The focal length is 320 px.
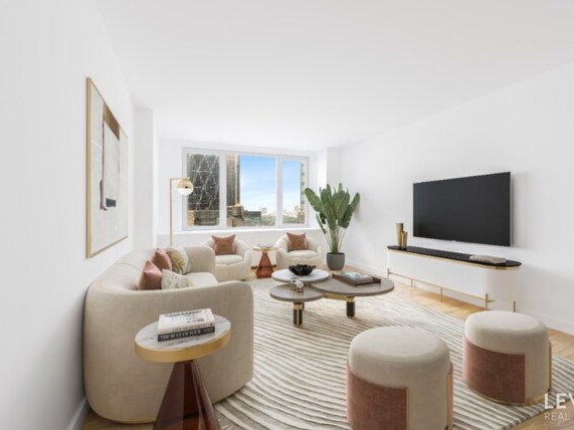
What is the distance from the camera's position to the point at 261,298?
14.2 ft

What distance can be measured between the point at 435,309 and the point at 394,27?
3051 mm

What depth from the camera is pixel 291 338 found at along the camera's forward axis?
3.02 meters

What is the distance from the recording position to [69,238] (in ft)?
5.88

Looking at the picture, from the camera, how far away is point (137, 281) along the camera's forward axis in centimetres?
255

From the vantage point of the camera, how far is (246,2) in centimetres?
225

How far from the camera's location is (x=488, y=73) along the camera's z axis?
10.7 ft

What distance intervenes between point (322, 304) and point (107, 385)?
2646 mm

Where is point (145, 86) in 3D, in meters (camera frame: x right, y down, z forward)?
(-1.61, -1.46, 3.75)

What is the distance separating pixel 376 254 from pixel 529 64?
12.1 feet

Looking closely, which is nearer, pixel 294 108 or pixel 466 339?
pixel 466 339

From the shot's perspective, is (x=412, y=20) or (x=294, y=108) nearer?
(x=412, y=20)

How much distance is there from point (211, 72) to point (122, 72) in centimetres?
92

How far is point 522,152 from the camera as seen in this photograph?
3.45 metres

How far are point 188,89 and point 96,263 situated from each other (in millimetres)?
2353

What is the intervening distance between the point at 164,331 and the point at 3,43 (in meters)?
1.21

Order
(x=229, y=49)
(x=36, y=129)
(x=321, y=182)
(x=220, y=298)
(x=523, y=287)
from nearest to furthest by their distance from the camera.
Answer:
(x=36, y=129) < (x=220, y=298) < (x=229, y=49) < (x=523, y=287) < (x=321, y=182)

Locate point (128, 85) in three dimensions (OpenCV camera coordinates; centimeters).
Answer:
(-179, -146, 373)

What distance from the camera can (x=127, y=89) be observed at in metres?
3.78

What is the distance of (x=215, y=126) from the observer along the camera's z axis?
5403mm

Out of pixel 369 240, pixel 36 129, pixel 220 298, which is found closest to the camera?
pixel 36 129

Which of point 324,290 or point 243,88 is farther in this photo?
point 243,88

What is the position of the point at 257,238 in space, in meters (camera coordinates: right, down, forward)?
(-0.58, 0.48, 6.57)
